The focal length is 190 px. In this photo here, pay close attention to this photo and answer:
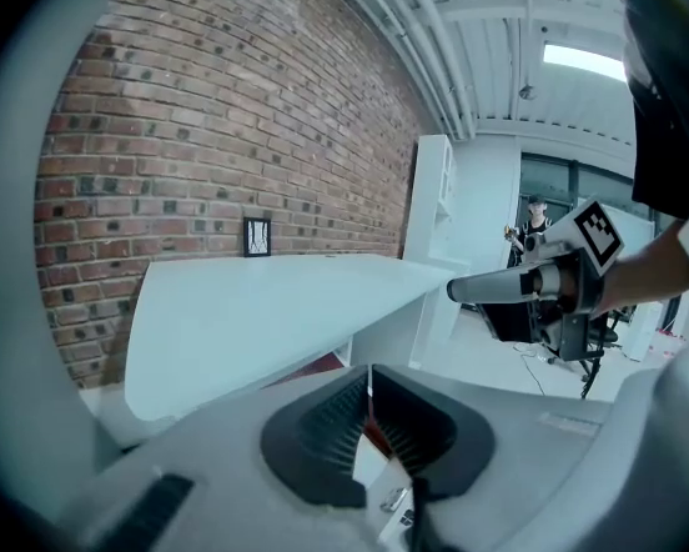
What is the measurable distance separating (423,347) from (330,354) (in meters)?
0.918

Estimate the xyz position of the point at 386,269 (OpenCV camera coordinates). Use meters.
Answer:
(0.185, -0.031, 0.821)

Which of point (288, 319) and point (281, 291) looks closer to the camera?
point (288, 319)

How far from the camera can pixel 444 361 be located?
134.5 cm

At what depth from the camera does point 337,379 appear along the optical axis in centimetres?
9.3

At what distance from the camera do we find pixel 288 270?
23.62 inches

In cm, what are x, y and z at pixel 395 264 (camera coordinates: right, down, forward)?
(27.2, -6.5, 99.2)

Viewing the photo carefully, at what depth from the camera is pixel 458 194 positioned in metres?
2.239

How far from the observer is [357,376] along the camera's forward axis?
9.6cm

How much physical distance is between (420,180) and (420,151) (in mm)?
297

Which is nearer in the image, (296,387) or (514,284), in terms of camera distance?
(296,387)

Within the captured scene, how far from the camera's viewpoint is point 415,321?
81.2 centimetres

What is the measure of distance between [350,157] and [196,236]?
0.888 metres

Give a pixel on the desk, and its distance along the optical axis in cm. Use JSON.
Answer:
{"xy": [260, 314], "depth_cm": 28.9}

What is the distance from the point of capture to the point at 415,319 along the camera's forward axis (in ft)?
2.661

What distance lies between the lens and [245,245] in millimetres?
682

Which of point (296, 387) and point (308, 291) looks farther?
point (308, 291)

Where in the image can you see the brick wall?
(209, 109)

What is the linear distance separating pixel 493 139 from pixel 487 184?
73.3 centimetres
